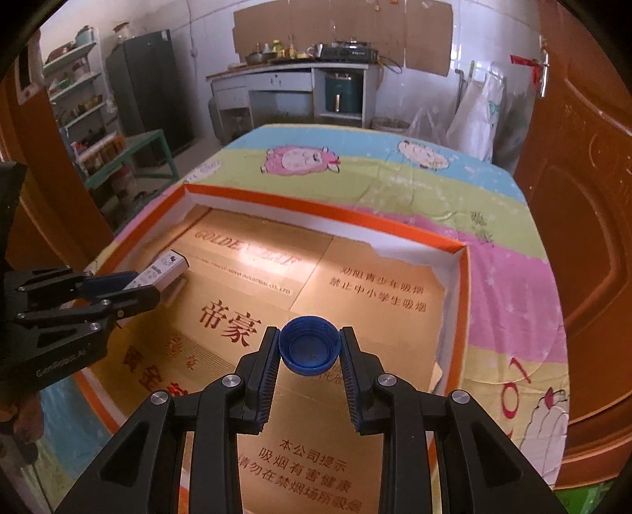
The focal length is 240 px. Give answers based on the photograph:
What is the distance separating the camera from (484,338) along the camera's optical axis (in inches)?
5.76

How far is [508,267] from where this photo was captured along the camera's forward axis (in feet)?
0.613

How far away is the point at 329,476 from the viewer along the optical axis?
0.328ft

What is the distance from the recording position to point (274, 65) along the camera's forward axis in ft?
3.669

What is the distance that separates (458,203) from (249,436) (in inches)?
12.32

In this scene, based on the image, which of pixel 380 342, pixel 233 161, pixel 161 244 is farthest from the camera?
pixel 233 161

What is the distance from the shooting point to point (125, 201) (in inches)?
54.95

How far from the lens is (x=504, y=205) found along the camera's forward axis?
253 mm

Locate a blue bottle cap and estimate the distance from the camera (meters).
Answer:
(309, 344), 0.116 meters

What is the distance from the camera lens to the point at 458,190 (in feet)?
0.884

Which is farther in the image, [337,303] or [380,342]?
[337,303]

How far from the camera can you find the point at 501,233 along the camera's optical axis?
0.218 m

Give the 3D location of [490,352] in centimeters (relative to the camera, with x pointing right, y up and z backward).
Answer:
(13.3, -6.1, -13.9)

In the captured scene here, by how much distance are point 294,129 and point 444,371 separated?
1.570 feet

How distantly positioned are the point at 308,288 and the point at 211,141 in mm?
2704

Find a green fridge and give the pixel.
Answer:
(147, 89)

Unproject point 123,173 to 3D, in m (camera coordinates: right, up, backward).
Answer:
(-1.470, 0.762, -1.372)

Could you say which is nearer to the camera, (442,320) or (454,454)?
(454,454)

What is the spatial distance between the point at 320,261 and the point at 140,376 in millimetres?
172
